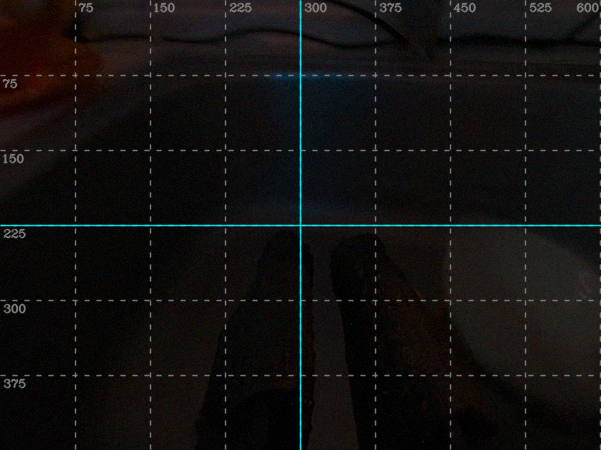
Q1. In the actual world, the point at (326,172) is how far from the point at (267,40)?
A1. ~16.4 cm

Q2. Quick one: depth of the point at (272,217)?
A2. ~40.3 cm

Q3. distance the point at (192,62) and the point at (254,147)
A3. ~10.5 cm

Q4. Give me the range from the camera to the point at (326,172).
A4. ~39.1 cm

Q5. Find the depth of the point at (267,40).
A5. ~41.3 cm

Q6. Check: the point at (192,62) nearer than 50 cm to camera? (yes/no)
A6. yes

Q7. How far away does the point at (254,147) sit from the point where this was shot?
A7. ~37.4 cm

